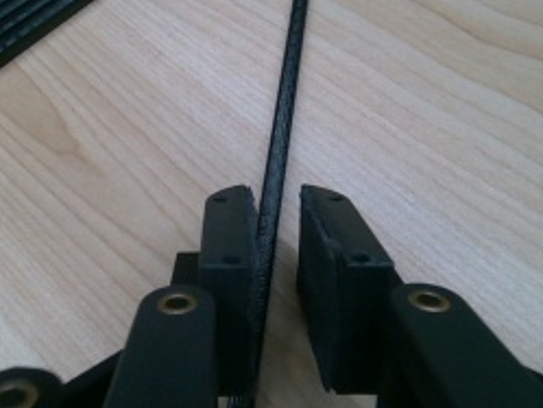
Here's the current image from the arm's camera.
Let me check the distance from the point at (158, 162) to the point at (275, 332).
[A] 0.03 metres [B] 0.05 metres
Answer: B
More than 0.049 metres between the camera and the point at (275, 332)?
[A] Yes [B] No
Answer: A
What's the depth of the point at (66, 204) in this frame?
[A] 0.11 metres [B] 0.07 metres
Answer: A
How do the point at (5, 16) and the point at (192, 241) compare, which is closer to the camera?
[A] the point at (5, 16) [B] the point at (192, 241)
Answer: B
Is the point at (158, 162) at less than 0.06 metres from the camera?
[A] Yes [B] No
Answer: B
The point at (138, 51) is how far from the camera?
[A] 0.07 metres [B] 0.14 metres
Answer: B
